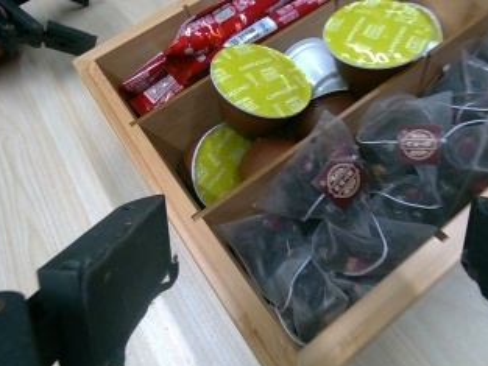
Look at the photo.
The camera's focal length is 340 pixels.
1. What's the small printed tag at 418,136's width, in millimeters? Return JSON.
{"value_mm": 19}
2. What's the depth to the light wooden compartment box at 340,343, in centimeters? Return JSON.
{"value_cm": 11.4}
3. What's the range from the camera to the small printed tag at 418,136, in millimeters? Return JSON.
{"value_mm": 166}
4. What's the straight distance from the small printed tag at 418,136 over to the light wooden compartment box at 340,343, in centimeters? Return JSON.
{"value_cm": 10.4}
